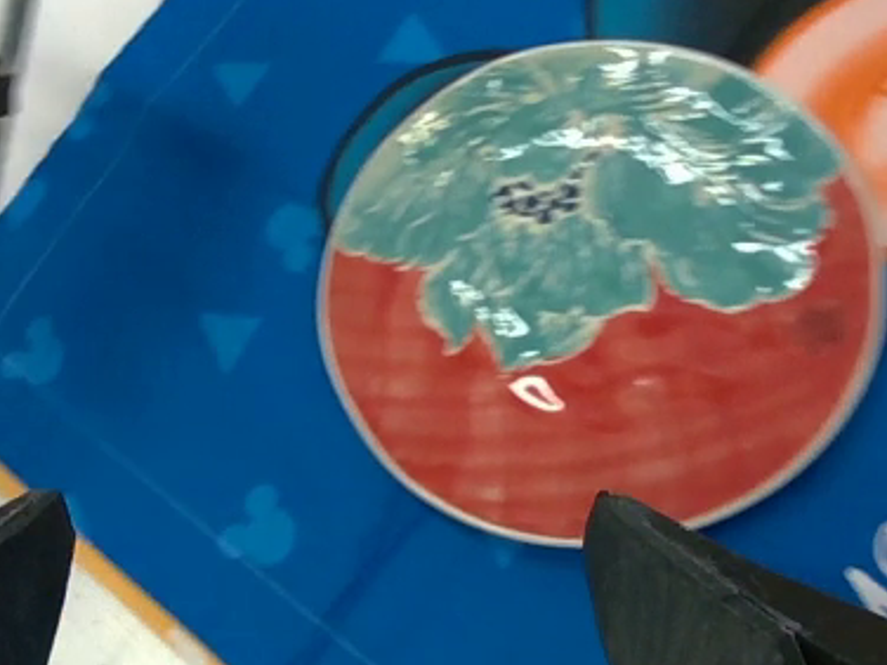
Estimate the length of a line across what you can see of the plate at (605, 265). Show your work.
True size ≈ 21.6 cm
Edges: (319, 294), (883, 294)
Apparent size = 883 - 319 = 564 px
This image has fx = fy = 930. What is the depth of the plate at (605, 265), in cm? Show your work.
Depth = focal length × true size / apparent size = 930 × 21.6 / 564 = 35.6 cm
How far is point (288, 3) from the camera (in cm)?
48.7
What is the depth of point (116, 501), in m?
0.43
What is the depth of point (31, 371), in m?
0.47
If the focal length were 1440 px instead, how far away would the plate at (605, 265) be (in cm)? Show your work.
Depth = focal length × true size / apparent size = 1440 × 21.6 / 564 = 55.1 cm
